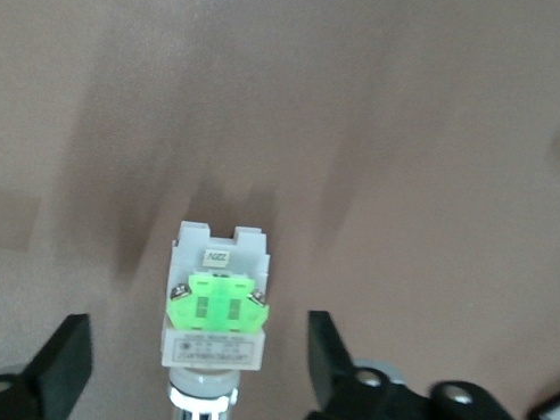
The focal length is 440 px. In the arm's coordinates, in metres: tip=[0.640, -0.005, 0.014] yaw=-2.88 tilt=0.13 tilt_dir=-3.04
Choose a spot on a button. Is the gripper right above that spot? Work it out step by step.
Button: pixel (198, 354)
Going straight down, the gripper lands at: (201, 327)
Offset right in the image ≈ -0.002 m
Offset up in the image ≈ -0.008 m
Image right, in the arm's axes = (cos(yaw), sin(yaw)) = (cos(-2.88), sin(-2.88)) = (-0.966, -0.259)
Image up, in the arm's axes = (-sin(yaw), cos(yaw)) = (0.259, -0.966)
Move = offset right × image right + offset up × image up = -0.002 × (-0.966, -0.259) + (-0.008) × (0.259, -0.966) = (0.000, 0.008) m
Goal = tip + move = (0.640, -0.005) + (0.000, 0.008) = (0.640, 0.003) m
Length of the move = √(0.000² + 0.008²) = 0.008 m
Lined up (within 0.02 m)? 0.008 < 0.02, so yes
